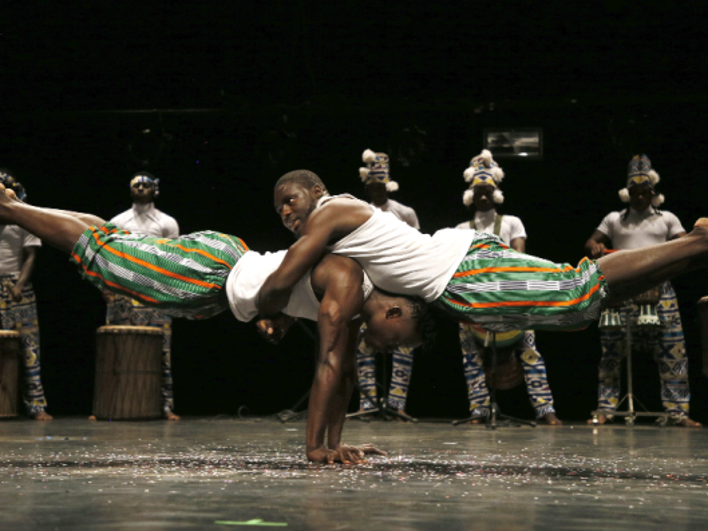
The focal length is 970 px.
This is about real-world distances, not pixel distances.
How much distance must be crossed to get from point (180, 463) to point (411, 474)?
0.85 meters

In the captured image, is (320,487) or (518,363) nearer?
(320,487)

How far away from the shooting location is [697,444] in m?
4.48

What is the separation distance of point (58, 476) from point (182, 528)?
1.10m

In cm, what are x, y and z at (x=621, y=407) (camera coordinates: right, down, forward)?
(208, 110, 754)

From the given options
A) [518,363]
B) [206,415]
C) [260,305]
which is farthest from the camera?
[206,415]

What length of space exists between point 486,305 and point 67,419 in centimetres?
430

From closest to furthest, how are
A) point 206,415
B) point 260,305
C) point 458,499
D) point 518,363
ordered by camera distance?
point 458,499 → point 260,305 → point 518,363 → point 206,415

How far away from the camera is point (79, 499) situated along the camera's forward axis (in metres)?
2.30

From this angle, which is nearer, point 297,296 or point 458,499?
point 458,499

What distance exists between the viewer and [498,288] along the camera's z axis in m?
3.39

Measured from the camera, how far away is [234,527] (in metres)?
1.88

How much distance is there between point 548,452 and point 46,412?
4727 millimetres

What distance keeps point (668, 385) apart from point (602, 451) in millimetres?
2395

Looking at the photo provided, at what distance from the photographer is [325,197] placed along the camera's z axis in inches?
137

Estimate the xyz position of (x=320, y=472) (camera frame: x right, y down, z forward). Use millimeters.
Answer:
(-101, 629, 2937)

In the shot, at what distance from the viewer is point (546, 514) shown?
214cm

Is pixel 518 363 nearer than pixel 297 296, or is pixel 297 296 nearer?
pixel 297 296

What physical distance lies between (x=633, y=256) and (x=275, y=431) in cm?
254

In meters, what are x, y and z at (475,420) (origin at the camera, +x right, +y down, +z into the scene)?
(0.77, 0.98, 6.14)

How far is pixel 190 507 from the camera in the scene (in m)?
2.18

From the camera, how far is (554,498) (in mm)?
2417

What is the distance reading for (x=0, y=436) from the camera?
481cm
